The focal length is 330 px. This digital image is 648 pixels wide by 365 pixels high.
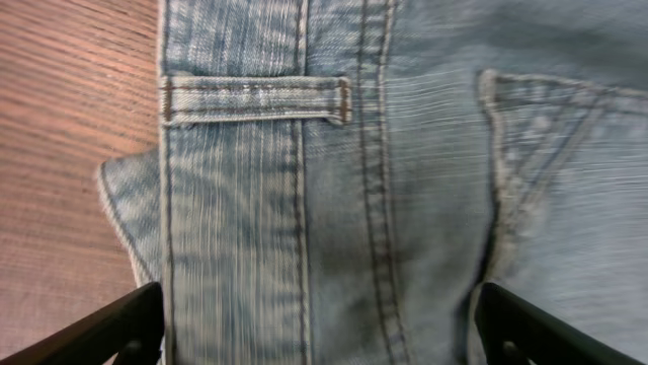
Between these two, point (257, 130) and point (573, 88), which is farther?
point (573, 88)

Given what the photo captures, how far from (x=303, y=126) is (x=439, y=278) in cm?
6.8

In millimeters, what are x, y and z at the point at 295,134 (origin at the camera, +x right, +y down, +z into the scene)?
(-8, -14, 96)

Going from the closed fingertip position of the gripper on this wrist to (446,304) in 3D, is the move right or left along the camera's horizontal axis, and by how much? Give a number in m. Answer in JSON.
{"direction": "right", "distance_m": 0.043}

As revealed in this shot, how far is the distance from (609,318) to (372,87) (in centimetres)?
14.4

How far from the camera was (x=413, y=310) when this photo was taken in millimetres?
111

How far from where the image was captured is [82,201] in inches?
4.35

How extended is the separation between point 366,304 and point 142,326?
6.4cm

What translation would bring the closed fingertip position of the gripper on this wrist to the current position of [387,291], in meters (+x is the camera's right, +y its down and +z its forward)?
(0.022, 0.002, 0.012)

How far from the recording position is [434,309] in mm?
113

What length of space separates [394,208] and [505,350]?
0.047m

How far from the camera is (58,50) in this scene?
0.106 metres

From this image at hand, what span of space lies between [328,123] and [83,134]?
0.083 m

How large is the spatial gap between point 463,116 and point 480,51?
22mm

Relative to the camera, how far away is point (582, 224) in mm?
131

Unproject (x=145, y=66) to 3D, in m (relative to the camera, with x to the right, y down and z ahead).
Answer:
(-0.061, -0.040, 0.112)

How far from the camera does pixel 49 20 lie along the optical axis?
0.105m

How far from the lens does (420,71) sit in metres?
0.104

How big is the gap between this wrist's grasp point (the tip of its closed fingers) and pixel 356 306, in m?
0.015

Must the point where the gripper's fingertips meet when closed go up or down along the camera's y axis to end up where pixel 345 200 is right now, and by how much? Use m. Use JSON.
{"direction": "up", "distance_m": 0.029}

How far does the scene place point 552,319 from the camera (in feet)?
0.228

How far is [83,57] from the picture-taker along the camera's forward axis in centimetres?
10.8

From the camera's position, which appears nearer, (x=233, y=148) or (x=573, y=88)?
(x=233, y=148)

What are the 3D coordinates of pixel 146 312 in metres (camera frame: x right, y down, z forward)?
(-0.046, 0.034, 0.085)
